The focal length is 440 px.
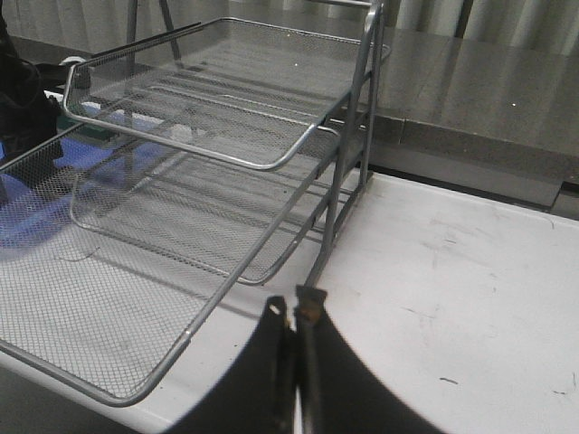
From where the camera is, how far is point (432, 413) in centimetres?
35.5

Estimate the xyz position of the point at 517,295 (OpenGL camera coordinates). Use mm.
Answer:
(236, -92, -471)

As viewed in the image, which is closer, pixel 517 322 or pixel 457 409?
pixel 457 409

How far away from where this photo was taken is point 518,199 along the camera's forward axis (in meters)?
0.603

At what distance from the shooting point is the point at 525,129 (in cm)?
59.3

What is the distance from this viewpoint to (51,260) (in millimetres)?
461

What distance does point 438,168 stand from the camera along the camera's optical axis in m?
0.620

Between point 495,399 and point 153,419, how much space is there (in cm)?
27.4

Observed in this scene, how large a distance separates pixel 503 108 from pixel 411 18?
0.470 m

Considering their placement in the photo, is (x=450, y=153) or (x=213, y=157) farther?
(x=450, y=153)

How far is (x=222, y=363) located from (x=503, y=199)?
0.442 metres

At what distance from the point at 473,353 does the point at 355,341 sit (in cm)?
10.6

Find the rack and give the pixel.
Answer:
(226, 164)

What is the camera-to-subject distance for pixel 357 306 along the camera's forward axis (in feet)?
1.453

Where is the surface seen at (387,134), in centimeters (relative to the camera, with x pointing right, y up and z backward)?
(13.2, 10.2, -61.8)

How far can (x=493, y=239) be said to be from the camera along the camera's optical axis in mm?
546

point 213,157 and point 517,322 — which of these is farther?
point 517,322

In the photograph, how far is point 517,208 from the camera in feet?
1.984
